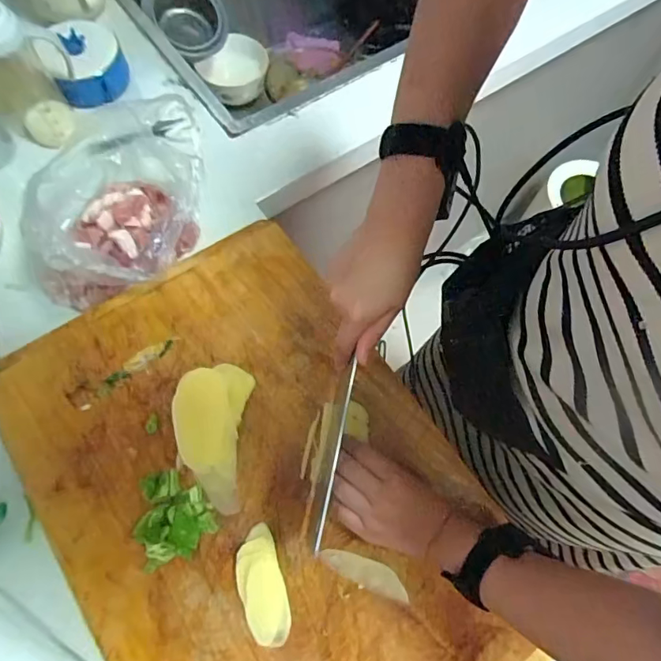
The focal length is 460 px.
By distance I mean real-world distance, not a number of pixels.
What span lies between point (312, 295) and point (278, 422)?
0.15m

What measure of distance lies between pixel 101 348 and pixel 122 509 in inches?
6.85

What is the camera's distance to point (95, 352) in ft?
1.71

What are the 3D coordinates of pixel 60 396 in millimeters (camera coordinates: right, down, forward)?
(-280, 71, 500)

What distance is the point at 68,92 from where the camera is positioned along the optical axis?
24.89 inches

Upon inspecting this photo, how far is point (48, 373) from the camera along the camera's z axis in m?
0.51

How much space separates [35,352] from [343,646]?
1.428 feet

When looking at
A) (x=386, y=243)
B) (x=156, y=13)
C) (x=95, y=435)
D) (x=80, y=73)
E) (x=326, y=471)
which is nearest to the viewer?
(x=386, y=243)

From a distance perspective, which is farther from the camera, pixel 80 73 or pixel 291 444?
pixel 80 73

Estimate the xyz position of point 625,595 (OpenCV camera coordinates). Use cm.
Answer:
(17.3, 15.5, 25.3)

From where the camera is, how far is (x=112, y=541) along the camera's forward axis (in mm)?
445

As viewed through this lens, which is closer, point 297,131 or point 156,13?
point 297,131

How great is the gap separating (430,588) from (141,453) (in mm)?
312

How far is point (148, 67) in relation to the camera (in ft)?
2.22

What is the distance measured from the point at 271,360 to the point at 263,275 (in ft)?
0.36

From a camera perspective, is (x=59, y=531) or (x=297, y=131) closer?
(x=59, y=531)

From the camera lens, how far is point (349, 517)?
0.41m

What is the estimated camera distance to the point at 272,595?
1.370ft

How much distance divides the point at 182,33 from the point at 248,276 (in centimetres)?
56.4

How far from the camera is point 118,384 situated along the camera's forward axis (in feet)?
1.66

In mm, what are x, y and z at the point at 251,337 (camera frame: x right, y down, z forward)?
(-87, 9, 526)

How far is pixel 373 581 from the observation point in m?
0.42

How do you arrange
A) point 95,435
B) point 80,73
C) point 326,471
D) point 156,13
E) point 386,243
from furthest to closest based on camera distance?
point 156,13 → point 80,73 → point 95,435 → point 326,471 → point 386,243
